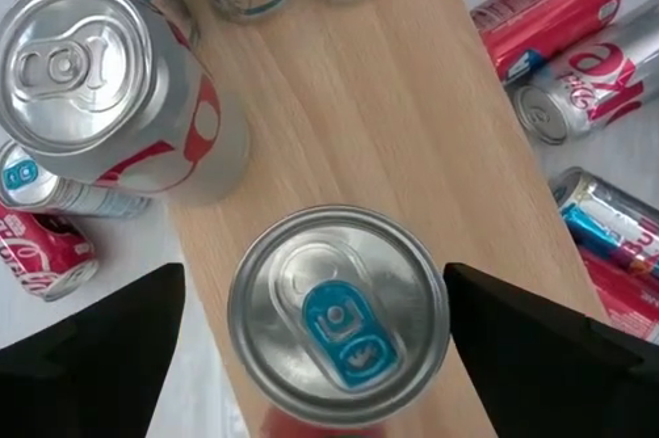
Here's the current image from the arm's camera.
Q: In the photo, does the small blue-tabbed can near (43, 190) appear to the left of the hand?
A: yes
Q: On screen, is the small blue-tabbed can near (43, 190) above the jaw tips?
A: yes
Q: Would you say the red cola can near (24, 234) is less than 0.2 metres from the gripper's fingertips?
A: no
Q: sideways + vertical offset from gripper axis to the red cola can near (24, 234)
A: left 21.3 centimetres, then down 8.5 centimetres
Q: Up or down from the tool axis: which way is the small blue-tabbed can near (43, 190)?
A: down
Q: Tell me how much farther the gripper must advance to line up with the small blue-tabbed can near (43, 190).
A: roughly 16.2 centimetres
